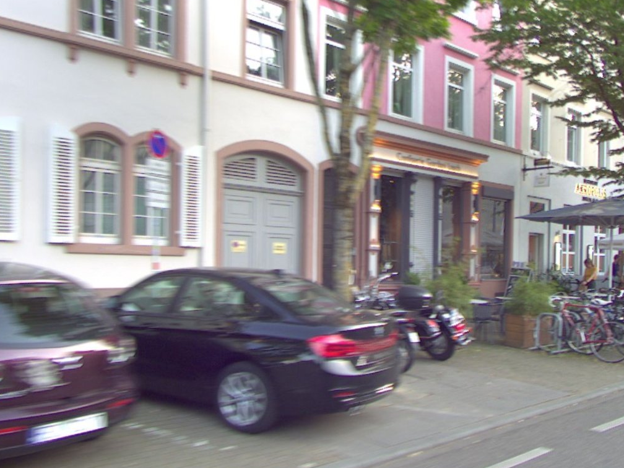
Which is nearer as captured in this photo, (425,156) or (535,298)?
(535,298)

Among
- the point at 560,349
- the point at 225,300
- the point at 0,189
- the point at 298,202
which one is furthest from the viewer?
the point at 298,202

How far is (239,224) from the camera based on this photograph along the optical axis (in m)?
12.5

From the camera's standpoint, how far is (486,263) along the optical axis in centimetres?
1950

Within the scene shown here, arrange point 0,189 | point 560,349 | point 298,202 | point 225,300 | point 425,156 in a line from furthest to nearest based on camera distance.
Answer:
point 425,156, point 298,202, point 560,349, point 0,189, point 225,300

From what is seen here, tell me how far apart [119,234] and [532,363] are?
7.15 meters

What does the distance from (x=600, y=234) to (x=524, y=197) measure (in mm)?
5808

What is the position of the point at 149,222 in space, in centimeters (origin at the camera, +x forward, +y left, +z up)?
(1115, 295, 20)

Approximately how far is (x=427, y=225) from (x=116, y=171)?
8.46 meters

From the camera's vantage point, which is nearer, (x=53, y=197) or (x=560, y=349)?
(x=53, y=197)

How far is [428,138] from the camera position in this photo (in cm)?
1609

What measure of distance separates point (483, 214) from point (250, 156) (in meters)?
9.71

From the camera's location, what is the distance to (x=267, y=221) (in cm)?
1296

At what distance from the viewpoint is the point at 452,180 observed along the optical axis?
55.6ft

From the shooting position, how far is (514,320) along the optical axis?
11.2 metres

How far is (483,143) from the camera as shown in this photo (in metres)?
17.8

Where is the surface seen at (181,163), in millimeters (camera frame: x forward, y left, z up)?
(11366, 2413, 1241)

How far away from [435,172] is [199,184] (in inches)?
279

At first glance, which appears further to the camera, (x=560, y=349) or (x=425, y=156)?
(x=425, y=156)

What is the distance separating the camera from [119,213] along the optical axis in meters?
10.8

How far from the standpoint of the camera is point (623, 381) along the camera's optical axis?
8423mm

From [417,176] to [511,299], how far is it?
5190 mm

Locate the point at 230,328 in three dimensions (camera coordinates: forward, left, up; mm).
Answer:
(5635, 751, -840)
